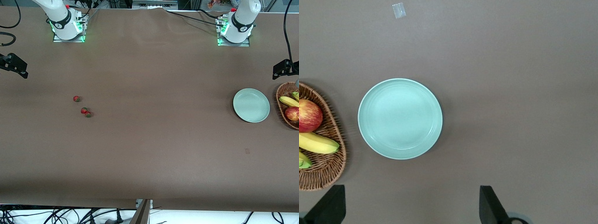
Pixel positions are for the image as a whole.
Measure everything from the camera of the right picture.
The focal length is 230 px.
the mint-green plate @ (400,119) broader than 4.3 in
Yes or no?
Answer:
Yes.
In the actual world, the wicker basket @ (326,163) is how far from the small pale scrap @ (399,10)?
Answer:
~16 in.
